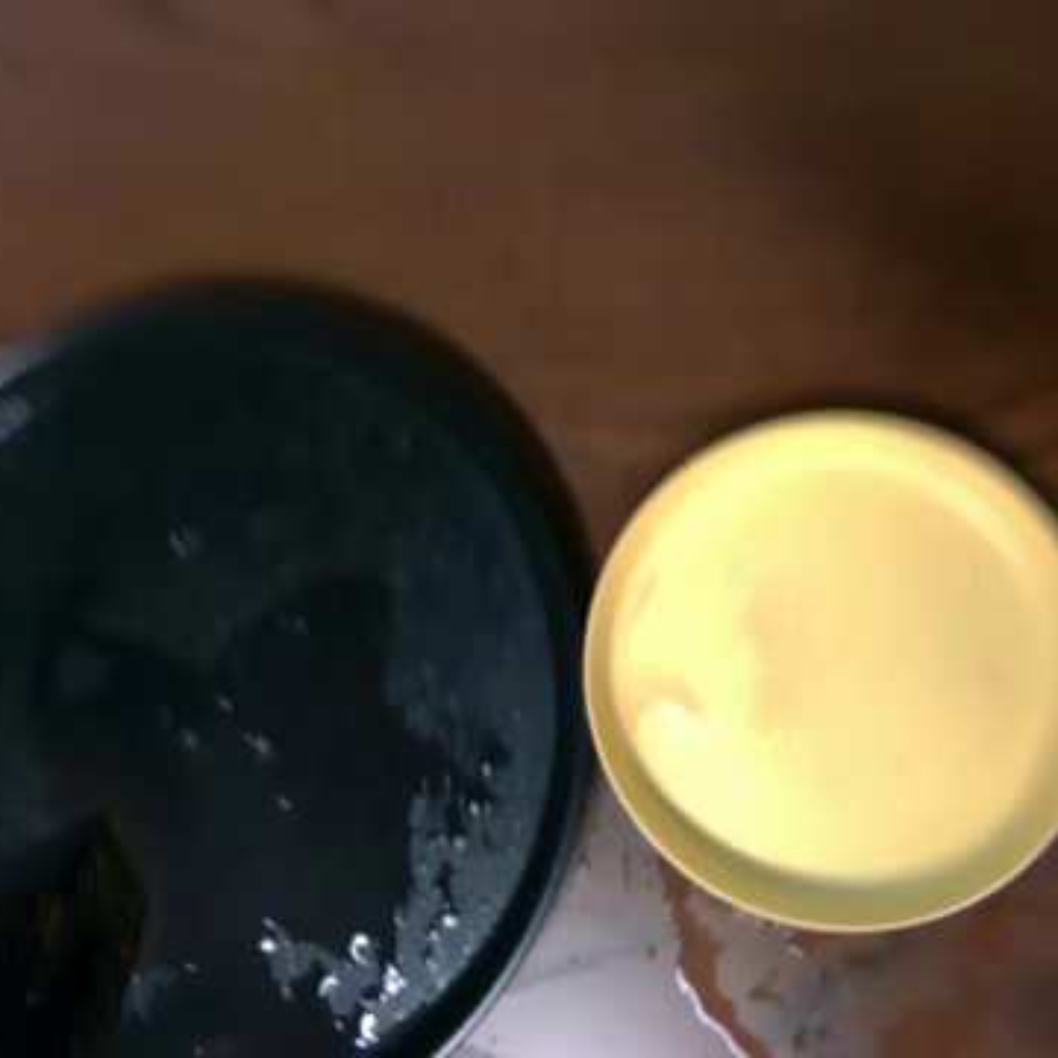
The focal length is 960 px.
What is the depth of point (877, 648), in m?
0.371
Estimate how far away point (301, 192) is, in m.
0.449
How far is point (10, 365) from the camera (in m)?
0.442
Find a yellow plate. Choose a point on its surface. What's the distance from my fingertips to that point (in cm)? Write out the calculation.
Where the fingertips would meet: at (580, 875), depth ~ 9.5 cm
Yellow plate: at (847, 636), depth ~ 37.3 cm
Ahead = object depth - fingertip depth = 37.3 - 9.5 = 27.8 cm
Right of the fingertips ~ 10.4 cm
Down from the fingertips ~ 0.9 cm
Straight-line distance = sqrt(ahead**2 + right**2 + down**2) = sqrt(27.8**2 + 10.4**2 + 0.9**2) = 29.7 cm
